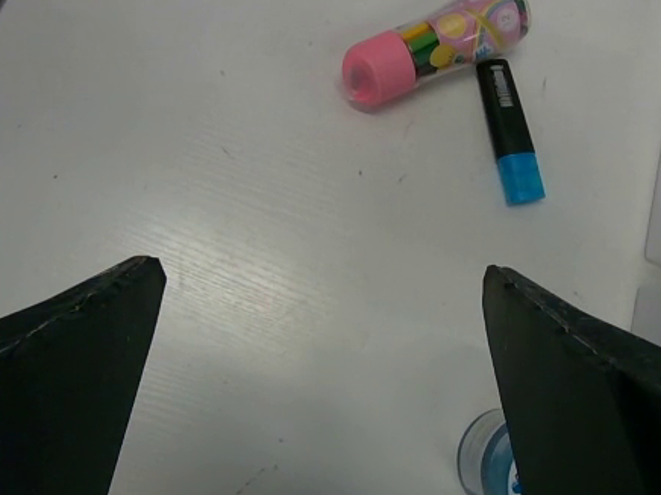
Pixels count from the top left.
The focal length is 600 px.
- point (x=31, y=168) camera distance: 36.8 cm
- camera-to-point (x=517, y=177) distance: 39.7 cm
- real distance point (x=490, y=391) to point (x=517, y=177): 14.1 cm
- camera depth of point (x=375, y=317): 38.2 cm
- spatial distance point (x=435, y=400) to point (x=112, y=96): 28.4 cm
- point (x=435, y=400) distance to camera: 37.8 cm
